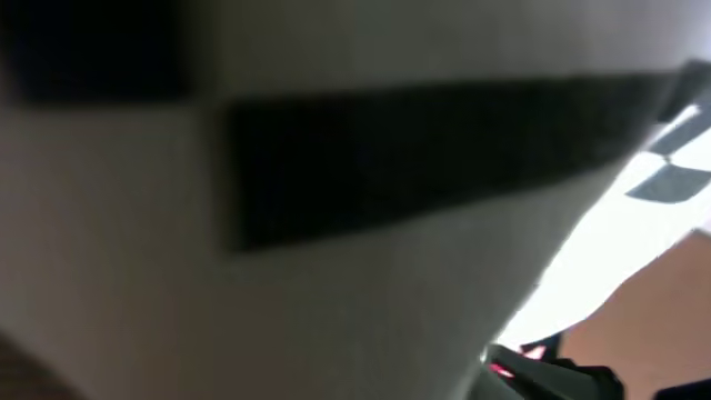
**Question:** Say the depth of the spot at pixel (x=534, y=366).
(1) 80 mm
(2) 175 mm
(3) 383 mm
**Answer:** 2

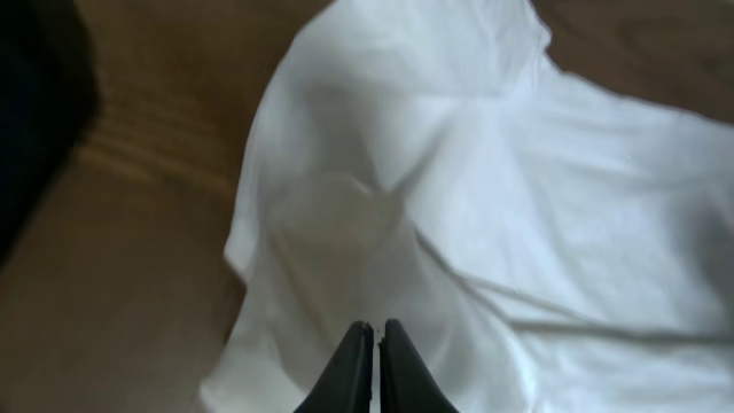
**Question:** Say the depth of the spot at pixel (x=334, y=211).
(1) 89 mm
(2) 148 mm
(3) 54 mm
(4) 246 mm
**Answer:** 4

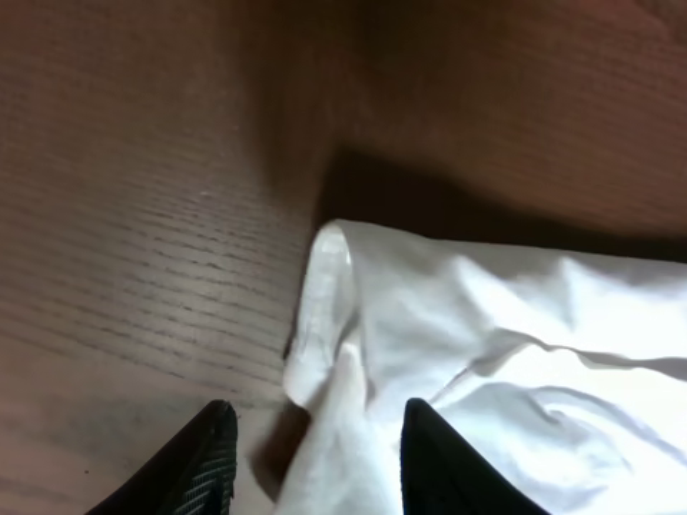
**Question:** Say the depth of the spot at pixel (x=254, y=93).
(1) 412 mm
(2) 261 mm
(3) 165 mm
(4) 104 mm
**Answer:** 3

